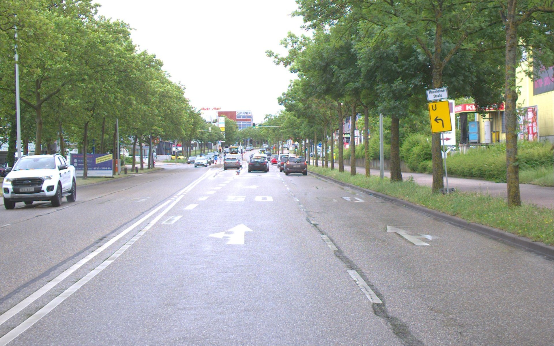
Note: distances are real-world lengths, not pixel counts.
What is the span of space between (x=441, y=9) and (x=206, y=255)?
1532 cm

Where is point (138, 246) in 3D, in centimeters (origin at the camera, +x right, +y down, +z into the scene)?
(-232, 130, 1675)

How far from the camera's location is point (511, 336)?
8546 mm

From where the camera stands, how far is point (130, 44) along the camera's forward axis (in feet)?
179

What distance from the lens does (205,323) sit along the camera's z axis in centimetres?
903

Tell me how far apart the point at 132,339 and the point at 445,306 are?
11.9ft

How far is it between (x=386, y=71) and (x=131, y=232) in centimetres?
2016

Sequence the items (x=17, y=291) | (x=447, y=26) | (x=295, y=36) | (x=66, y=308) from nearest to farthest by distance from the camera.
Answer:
1. (x=66, y=308)
2. (x=17, y=291)
3. (x=447, y=26)
4. (x=295, y=36)

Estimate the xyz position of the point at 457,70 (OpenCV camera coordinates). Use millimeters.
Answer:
(6704, -3620, 36298)

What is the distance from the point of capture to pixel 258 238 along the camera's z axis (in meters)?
18.5

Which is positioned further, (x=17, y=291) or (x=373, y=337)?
(x=17, y=291)

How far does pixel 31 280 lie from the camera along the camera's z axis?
12.3m

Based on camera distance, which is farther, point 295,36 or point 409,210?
point 295,36

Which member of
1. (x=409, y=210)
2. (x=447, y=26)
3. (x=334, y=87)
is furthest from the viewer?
(x=334, y=87)

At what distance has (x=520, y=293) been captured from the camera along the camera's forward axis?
1139cm

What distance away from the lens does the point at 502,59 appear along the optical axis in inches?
1326

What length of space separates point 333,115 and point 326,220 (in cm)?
5219

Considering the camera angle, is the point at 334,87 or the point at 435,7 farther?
the point at 334,87

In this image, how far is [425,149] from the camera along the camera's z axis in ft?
233

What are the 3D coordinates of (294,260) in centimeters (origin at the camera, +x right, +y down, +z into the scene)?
(29, 135, 1475)

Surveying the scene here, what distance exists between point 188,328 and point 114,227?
42.7 feet

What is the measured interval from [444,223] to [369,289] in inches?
487

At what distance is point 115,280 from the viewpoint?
12.2m
